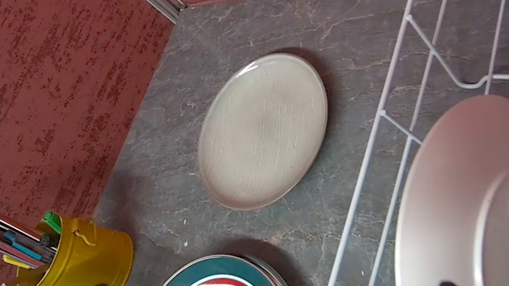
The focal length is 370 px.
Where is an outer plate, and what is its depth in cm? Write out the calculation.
Position in the image: (260, 138)
Edge pixels: (225, 206), (299, 58)
Size in the image = √((299 − 225)² + (206 − 58)²) = 165 px
Physical size ≈ 20.3 cm
Distance from the camera = focal length × physical size / size in the image = 370 × 20.3 / 165 = 45.5 cm
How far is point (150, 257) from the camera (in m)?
0.53
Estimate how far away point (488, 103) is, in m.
0.23
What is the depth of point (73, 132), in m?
0.68
